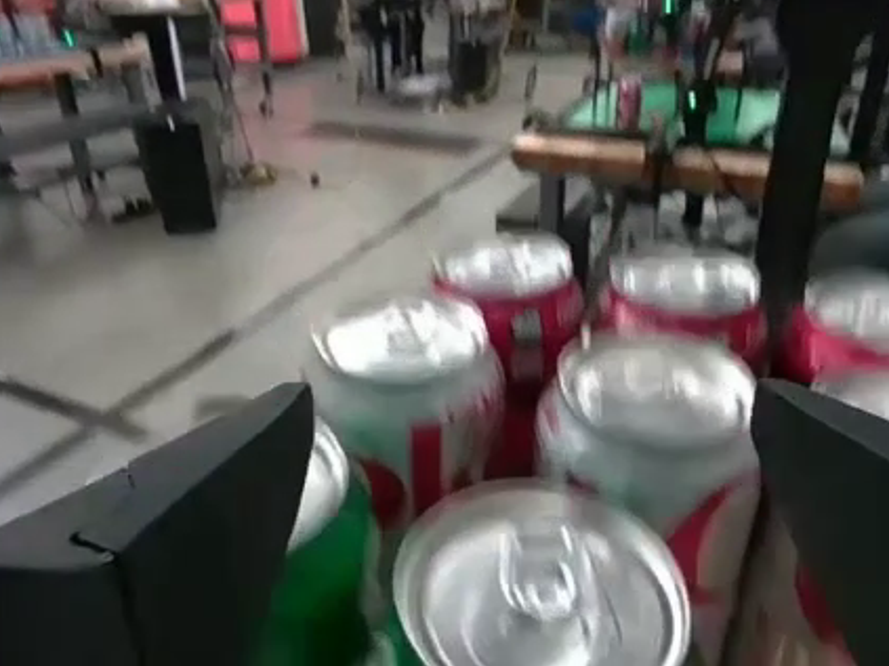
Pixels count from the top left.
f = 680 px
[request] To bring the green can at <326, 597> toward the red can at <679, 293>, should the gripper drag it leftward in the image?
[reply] No.
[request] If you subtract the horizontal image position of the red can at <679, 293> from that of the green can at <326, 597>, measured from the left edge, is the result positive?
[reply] No.
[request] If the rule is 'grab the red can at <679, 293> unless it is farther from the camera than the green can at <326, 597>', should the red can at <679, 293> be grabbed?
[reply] No.
